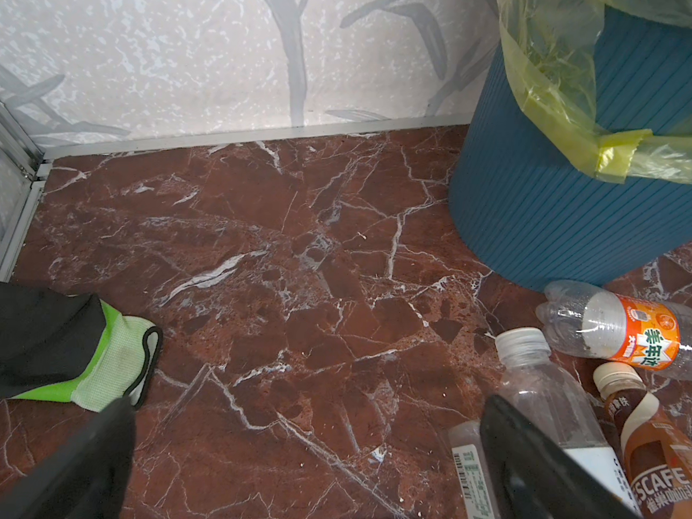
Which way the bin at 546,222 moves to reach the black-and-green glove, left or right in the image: left.
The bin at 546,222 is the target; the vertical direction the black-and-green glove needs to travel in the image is up.
